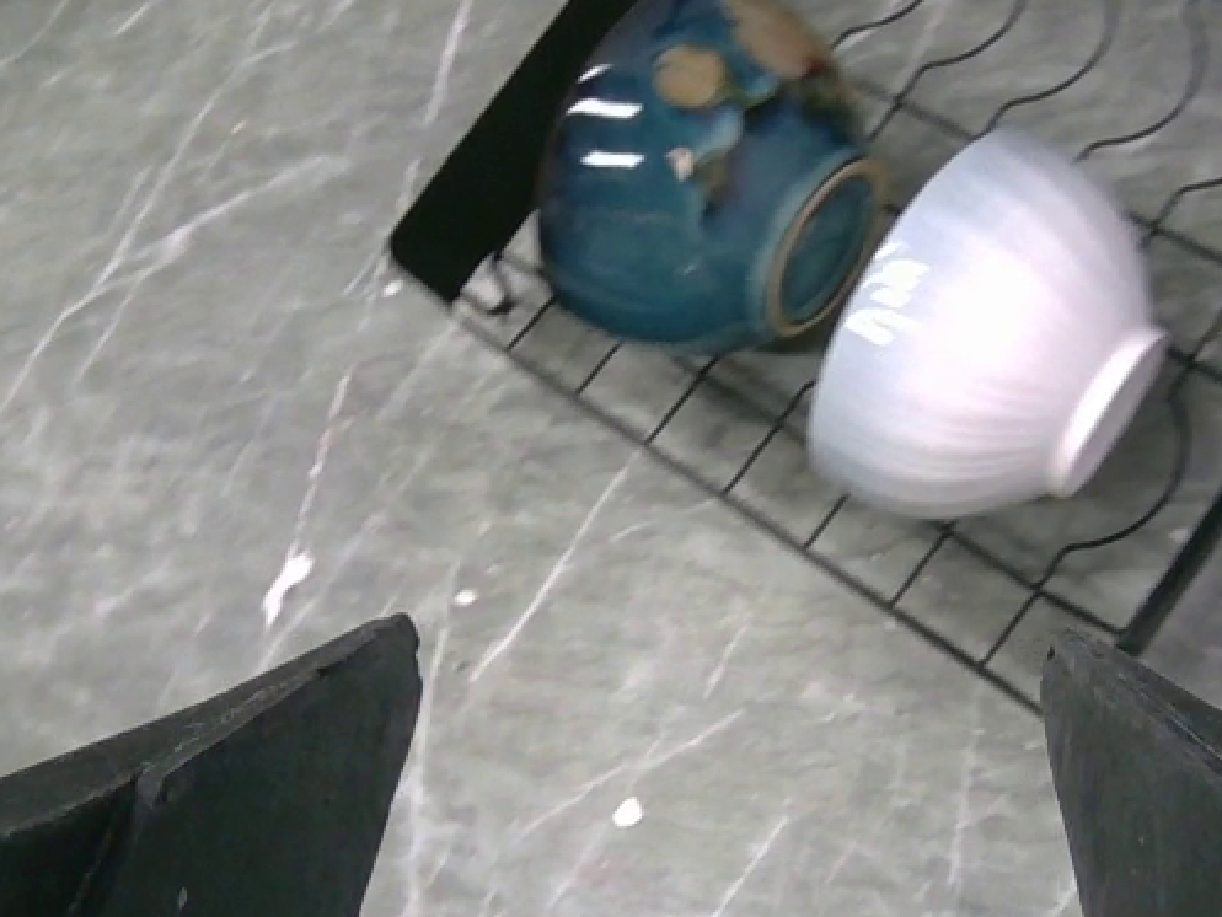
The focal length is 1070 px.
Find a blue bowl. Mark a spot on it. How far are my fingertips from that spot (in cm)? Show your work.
Where the fingertips would meet: at (723, 646), depth ≈ 14.9 cm
Blue bowl: at (711, 178), depth ≈ 29.9 cm
Forward = object depth - fingertip depth = 29.9 - 14.9 = 15.0 cm
Right of the fingertips ≈ -0.9 cm
Down from the fingertips ≈ -11.2 cm
Straight-line distance = √(forward² + right² + down²) = √(15.0² + (-0.9)² + (-11.2)²) = 18.7 cm
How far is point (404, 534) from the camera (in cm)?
43.2
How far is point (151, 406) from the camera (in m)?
0.47
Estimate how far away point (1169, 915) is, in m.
0.10
